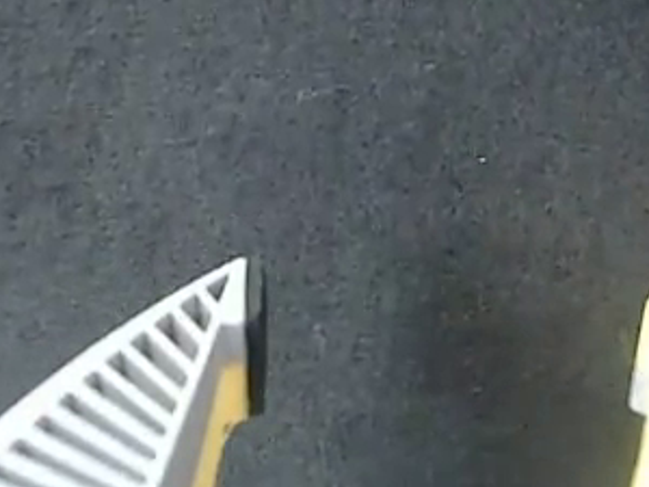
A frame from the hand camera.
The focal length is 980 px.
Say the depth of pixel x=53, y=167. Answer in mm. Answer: 177 mm.
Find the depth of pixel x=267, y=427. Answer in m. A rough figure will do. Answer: 0.16 m.
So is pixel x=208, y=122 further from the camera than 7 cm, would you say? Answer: yes
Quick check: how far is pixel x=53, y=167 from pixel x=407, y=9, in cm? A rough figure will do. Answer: It's about 7 cm.
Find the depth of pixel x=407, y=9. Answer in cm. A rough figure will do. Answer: Roughly 17 cm.
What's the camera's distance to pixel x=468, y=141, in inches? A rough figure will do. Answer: It's about 7 in away.
